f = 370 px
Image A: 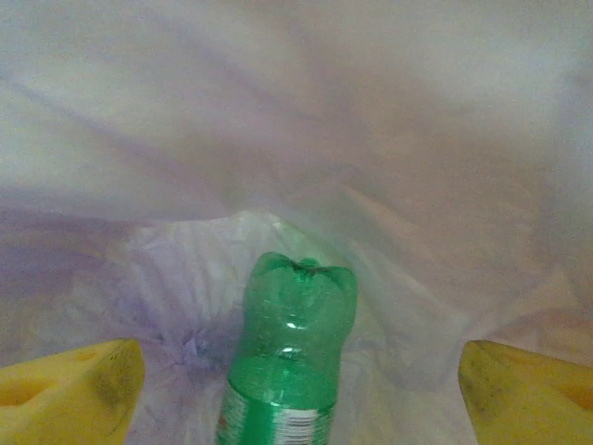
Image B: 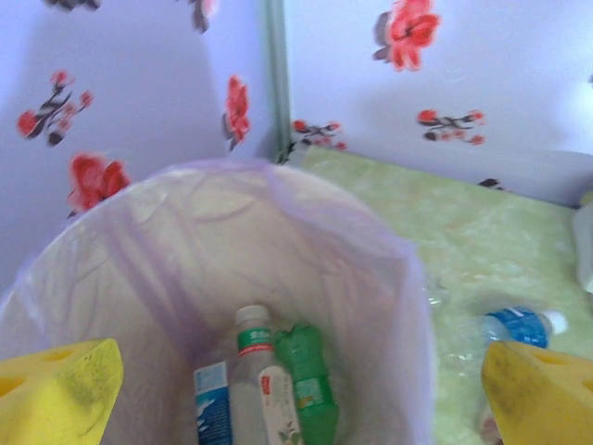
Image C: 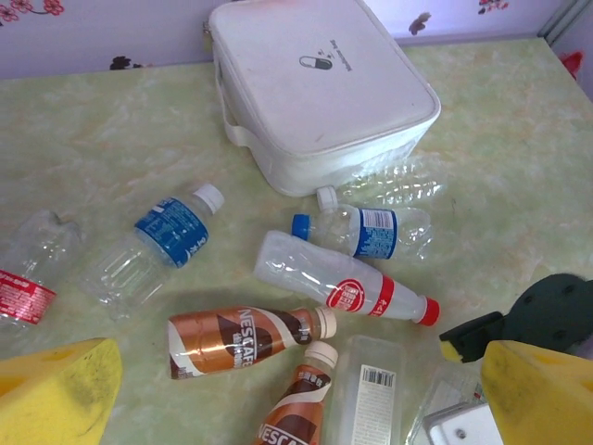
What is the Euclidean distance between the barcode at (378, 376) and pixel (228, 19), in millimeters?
435 millimetres.
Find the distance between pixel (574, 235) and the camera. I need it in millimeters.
501 millimetres.
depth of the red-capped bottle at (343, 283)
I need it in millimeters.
367 millimetres.
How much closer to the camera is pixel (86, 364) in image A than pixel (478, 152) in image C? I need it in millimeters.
459 millimetres.
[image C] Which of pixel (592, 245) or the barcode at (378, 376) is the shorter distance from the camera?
The barcode at (378, 376).
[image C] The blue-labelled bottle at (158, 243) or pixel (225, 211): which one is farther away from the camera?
Pixel (225, 211).
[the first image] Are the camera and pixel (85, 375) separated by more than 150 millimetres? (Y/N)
N.
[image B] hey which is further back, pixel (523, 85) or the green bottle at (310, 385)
Pixel (523, 85).
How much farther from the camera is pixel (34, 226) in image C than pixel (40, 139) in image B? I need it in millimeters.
51 millimetres.
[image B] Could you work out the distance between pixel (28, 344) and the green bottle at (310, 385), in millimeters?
279 millimetres.
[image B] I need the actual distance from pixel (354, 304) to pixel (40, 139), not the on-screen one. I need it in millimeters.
299 millimetres.
